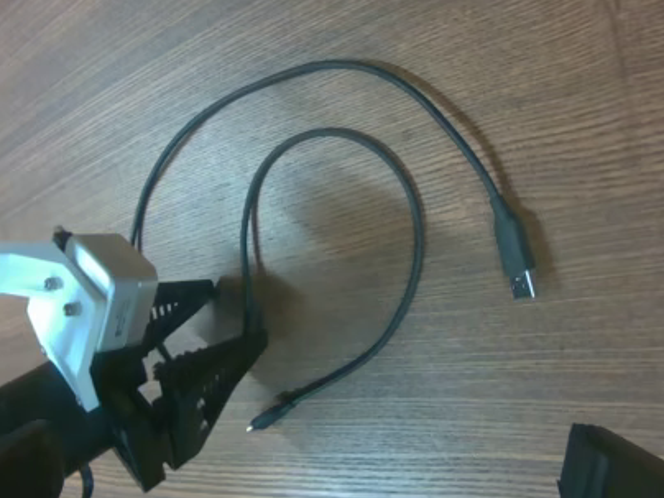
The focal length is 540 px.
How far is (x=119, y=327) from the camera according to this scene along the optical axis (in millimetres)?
240

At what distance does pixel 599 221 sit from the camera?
234 millimetres

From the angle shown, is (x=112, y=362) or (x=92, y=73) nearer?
(x=112, y=362)

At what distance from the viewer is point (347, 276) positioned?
0.984 feet

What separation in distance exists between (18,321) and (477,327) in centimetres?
41.4

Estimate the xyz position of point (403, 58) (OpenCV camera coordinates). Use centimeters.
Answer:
(3.5, -9.4, 26.4)

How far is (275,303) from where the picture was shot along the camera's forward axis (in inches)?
12.92

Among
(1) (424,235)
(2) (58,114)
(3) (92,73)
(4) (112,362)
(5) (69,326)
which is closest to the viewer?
(5) (69,326)

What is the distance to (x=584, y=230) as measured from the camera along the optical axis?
238 mm

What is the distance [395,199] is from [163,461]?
17.8cm

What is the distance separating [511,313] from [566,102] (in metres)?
0.099

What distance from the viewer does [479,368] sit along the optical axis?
272 millimetres

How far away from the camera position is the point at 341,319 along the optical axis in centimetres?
30.7

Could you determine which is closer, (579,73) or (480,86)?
(579,73)

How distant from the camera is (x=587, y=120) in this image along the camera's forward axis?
23.0cm

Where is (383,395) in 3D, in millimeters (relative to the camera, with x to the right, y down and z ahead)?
(29, 83, 302)

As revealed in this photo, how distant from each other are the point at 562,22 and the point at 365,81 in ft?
0.309
